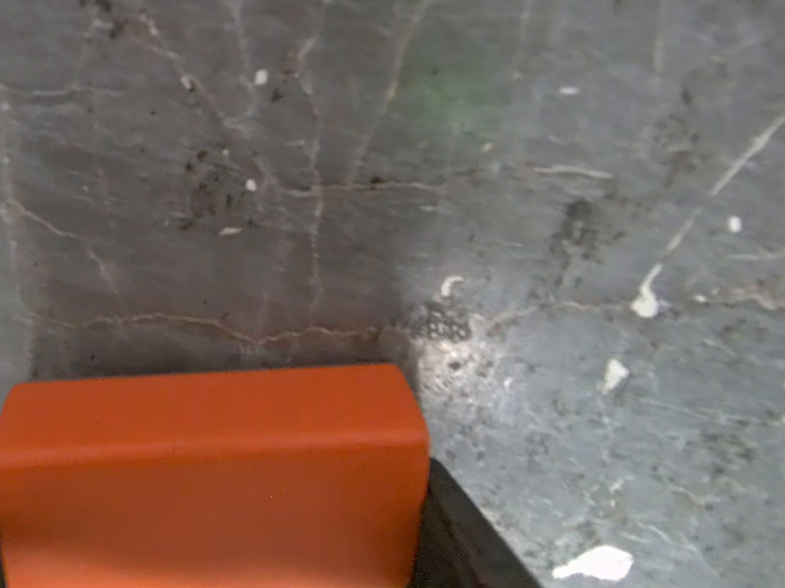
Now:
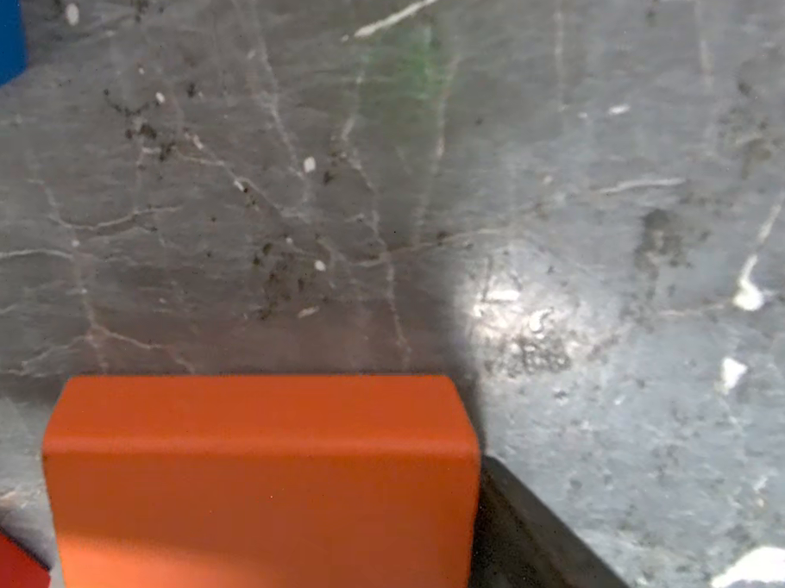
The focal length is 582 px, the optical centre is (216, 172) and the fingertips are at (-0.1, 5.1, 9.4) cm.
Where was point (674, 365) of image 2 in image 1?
[564, 357]
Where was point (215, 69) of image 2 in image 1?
out of view
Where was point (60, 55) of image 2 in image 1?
out of view
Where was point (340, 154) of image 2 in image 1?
[293, 73]
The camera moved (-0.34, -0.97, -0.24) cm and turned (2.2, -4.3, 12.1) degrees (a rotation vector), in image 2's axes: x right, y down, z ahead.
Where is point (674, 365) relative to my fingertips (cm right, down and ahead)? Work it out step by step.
Match in image 1: (564, 357)
Lens distortion: small
Without the rotation = (564, 357) rotated by (-2.2, 4.3, -12.1) degrees = (667, 305)
Shift in y = 305 − 365 = -60 px
Pixels from centre = 305 − 172 = 133 px
Depth = (focal length × move down − pixels from centre × move ahead) / shift = (582 × (-0.97) − 133 × (-0.24)) / (-60) = (-564.54 − (-31.92)) / (-60) = -532.62 / (-60) = 8.9 cm
Right of the camera = (x − centre x) × depth / focal length = (674 − 216) × 8.9 / 582 = 7.0 cm
Down from the camera = (y − centre y) × depth / focal length = (365 − 172) × 8.9 / 582 = 3.0 cm
Offset = (right, down, depth) − fingertips = (7.0, 3.0, 8.9) − (-0.1, 5.1, 9.4) = (7.1, -2.1, -0.5) cm
Between the fingers? no
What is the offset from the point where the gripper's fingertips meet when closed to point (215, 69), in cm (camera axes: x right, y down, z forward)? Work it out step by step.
Match in image 1: out of view, so can't triangulate
Estimated depth ≈ 7.8 cm
Right of the camera = (x − centre x) × depth / focal length = (215 − 216) × 7.8 / 582 = 0.0 cm
Down from the camera = (y − centre y) × depth / focal length = (69 − 172) × 7.8 / 582 = -1.4 cm
Offset = (right, down, depth) − fingertips = (0.0, -1.4, 7.8) − (-0.1, 5.1, 9.4) = (0.1, -6.5, -1.6) cm
Between the fingers? no
